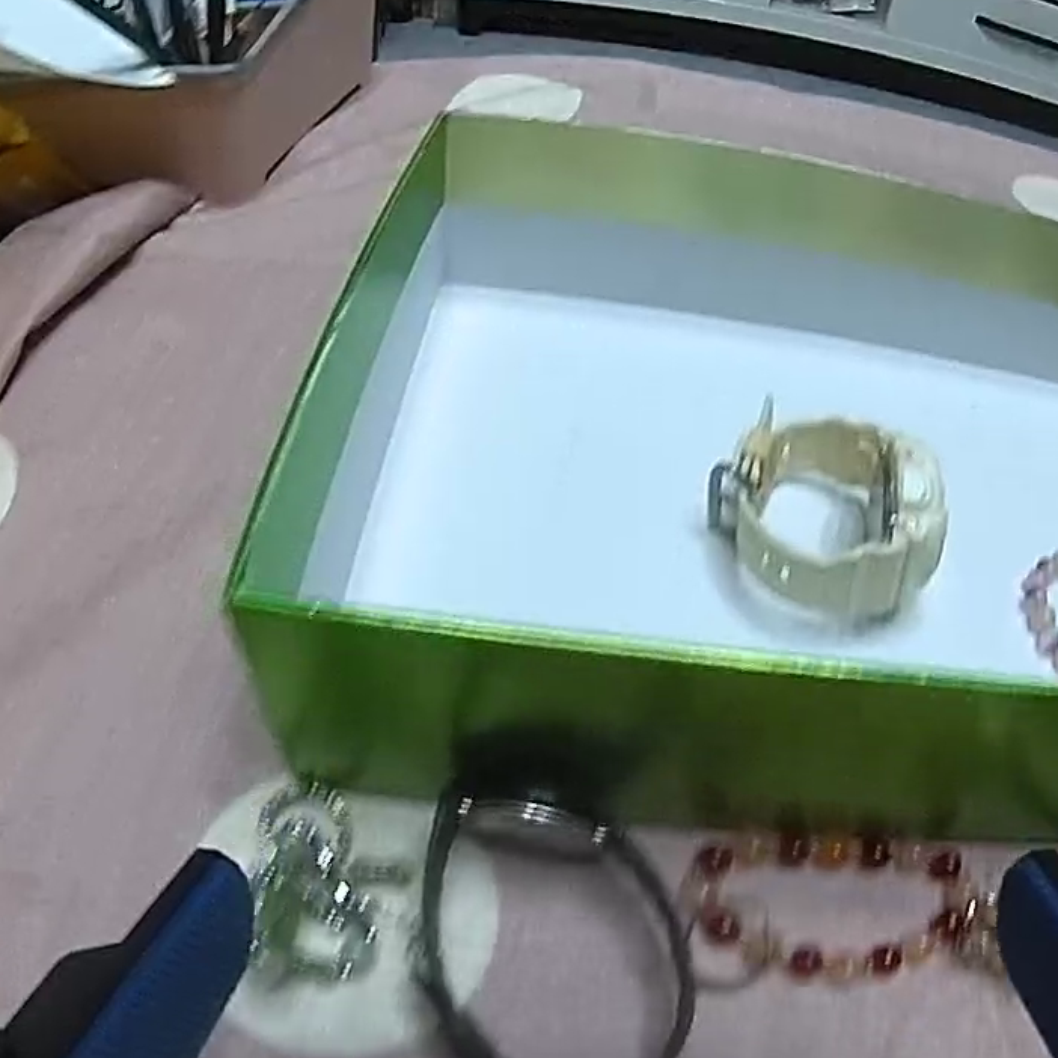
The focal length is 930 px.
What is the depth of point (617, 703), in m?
0.167
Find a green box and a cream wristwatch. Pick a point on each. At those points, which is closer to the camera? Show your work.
Green box: at (700, 734), depth ≈ 17.6 cm
Cream wristwatch: at (859, 585), depth ≈ 24.0 cm
Compare the depths: 17.6 < 24.0
Closer to the camera: green box
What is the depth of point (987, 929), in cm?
20.3
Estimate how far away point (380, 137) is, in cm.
40.3
